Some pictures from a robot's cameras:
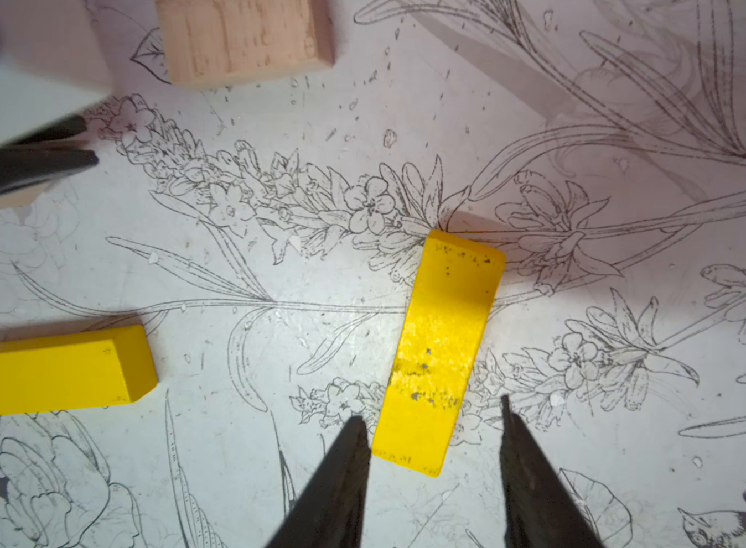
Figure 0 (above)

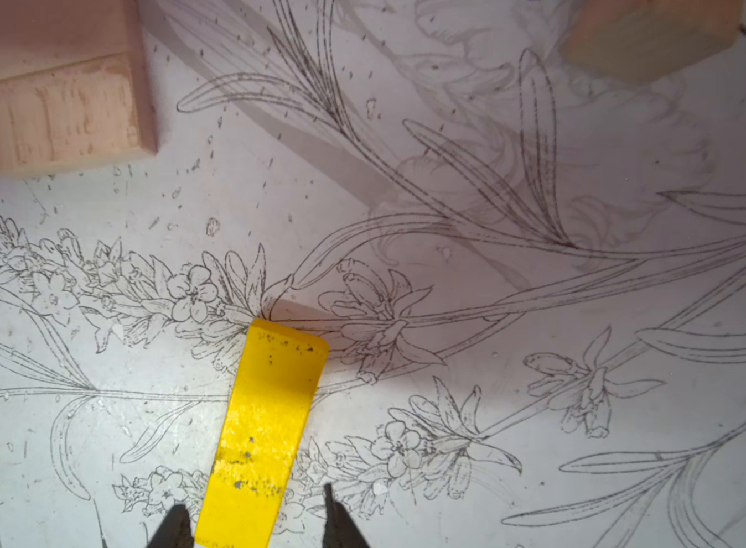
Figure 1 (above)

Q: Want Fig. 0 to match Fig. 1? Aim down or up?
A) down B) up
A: B)
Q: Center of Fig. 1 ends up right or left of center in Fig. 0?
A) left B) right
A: B)
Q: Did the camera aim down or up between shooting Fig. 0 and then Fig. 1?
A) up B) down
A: A)
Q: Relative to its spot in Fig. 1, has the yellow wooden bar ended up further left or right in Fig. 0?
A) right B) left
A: A)
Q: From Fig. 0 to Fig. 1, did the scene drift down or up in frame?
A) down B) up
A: A)
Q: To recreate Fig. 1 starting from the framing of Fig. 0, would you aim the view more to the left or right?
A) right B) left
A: A)
